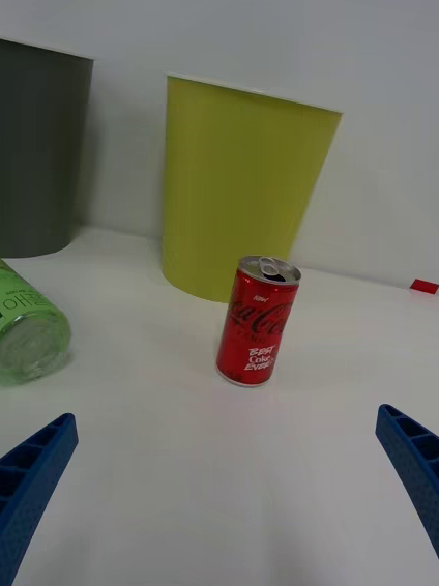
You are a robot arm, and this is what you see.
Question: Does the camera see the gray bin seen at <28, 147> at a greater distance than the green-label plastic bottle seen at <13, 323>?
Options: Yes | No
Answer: Yes

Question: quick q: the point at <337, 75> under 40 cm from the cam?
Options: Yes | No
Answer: No

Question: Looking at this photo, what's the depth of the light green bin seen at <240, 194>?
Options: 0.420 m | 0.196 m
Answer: 0.420 m

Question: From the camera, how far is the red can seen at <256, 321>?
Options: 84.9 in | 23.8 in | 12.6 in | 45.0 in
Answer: 12.6 in

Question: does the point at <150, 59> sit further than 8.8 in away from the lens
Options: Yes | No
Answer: Yes

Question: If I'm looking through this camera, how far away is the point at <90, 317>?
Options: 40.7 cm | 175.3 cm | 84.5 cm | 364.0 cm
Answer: 40.7 cm

